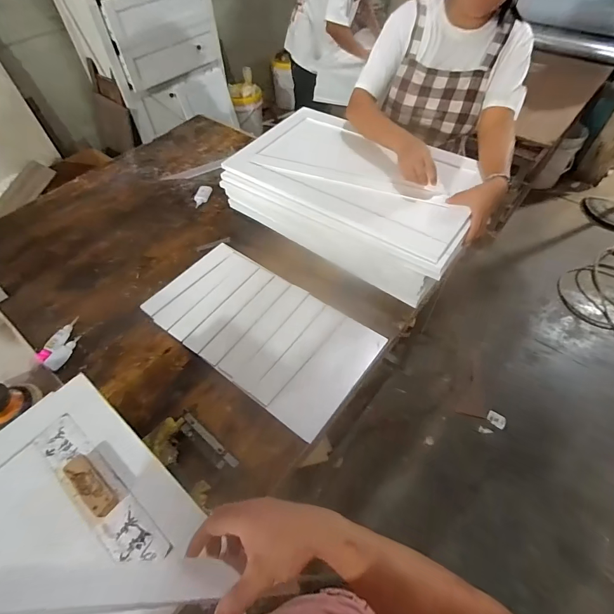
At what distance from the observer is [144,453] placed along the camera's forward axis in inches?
21.03

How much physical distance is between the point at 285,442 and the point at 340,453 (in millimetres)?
947

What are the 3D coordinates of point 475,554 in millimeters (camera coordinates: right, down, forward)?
(543, 797, 1145)

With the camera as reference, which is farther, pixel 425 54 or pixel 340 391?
pixel 425 54

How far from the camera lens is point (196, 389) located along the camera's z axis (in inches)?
29.84

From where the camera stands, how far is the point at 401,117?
103.8 cm

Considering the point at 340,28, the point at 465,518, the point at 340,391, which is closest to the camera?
the point at 340,391

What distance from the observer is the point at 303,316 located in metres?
0.889

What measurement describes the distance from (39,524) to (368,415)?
4.294 feet

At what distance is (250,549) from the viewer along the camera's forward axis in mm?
366

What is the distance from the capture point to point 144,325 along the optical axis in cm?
86.4

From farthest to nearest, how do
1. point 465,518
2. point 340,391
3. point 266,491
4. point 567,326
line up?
point 567,326 > point 465,518 > point 340,391 > point 266,491

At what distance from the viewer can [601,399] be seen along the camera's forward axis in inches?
65.01

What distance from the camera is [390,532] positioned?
4.439 feet

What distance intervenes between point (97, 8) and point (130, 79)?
35.1cm

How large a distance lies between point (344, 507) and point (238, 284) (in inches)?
41.76

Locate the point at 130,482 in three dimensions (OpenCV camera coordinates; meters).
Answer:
(-0.255, 0.254, 0.508)

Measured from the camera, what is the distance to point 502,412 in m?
1.702

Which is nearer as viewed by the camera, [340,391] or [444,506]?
[340,391]

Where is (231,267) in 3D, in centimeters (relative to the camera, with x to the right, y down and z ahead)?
(-21.4, -11.2, 99.0)

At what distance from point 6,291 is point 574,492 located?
2.035 m

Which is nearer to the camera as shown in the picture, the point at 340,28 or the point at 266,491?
the point at 266,491

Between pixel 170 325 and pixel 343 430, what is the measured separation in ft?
3.259
